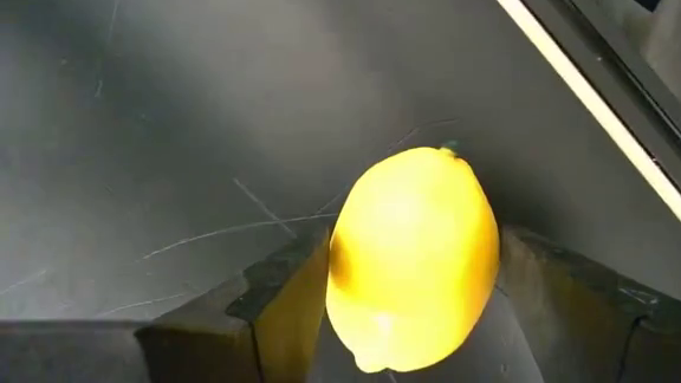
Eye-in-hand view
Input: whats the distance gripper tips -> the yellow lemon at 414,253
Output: 0.009 m
